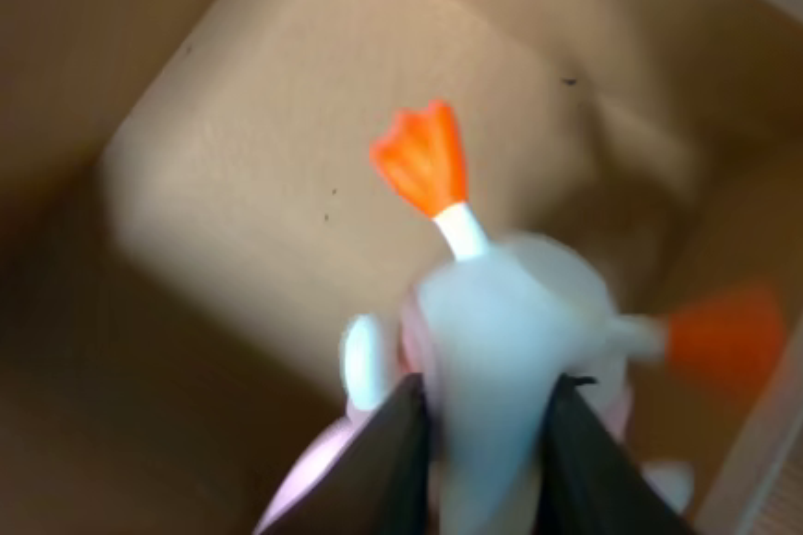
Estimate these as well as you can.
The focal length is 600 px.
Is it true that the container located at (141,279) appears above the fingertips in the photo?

yes

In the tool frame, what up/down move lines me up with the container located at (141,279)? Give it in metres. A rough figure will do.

down: 0.03 metres

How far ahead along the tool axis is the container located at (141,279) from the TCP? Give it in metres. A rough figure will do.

0.09 metres

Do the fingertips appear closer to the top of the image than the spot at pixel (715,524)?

yes

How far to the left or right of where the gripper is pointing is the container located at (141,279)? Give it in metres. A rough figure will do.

left: 0.11 metres

